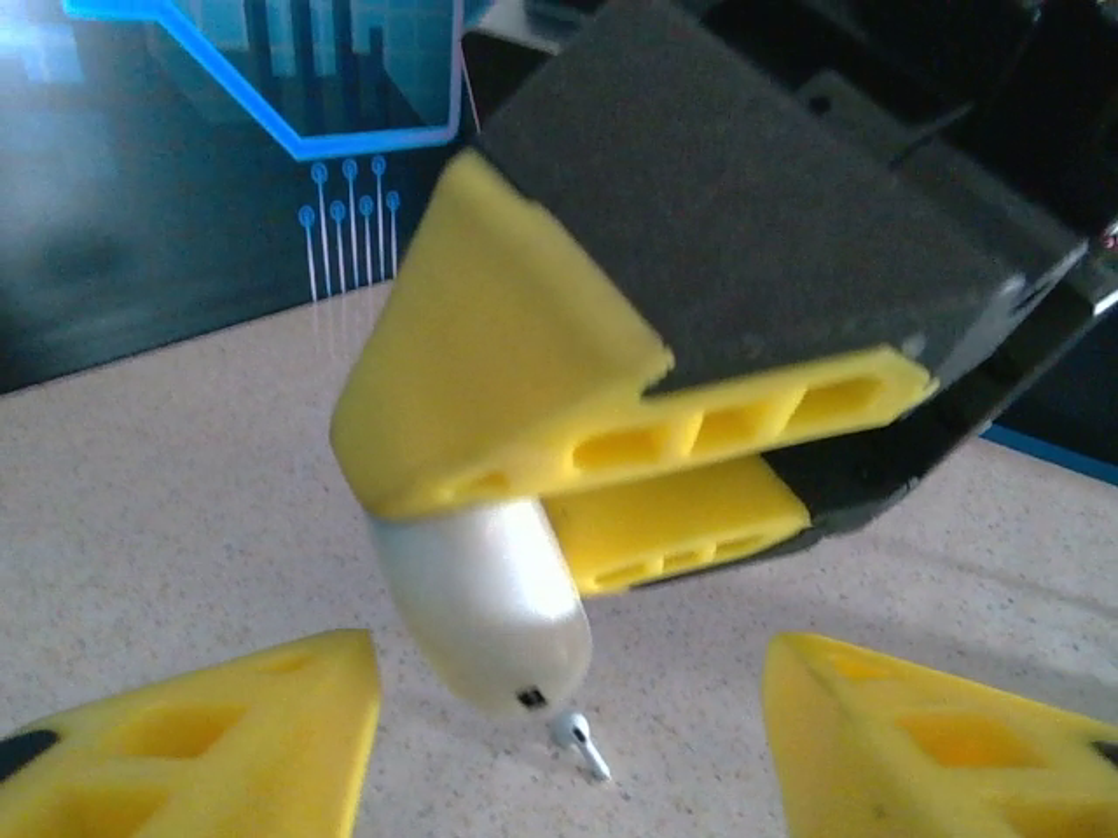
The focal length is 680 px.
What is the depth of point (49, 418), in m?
0.472
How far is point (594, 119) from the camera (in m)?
0.067
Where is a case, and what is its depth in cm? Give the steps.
Position in the image: (479, 601)
Opposite edges: (413, 634), (569, 572)
Size in the image = √((569 − 413)² + (634 − 572)²) = 168 px
Actual size ≈ 2.0 cm
Depth = focal length × actual size ÷ size in the image = 680 × 2.0 ÷ 168 = 8.1 cm
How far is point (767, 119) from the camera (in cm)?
6.5
